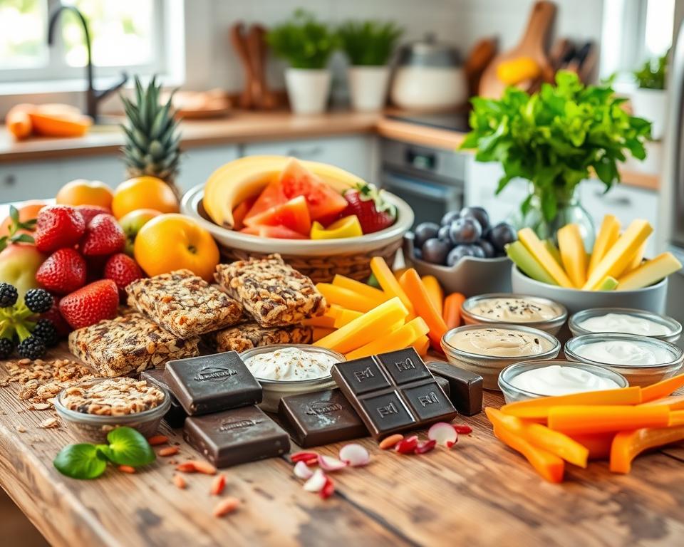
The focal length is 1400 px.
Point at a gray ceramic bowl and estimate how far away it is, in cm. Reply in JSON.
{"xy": [592, 298], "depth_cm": 140.9}
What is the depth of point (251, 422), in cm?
118.4
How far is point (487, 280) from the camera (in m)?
1.517
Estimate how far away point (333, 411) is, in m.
1.222
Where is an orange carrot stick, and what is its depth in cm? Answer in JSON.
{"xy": [605, 418], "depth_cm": 115.9}
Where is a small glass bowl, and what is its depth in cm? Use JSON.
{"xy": [527, 366], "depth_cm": 125.6}
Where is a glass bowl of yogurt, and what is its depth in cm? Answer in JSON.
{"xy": [556, 379], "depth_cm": 122.6}
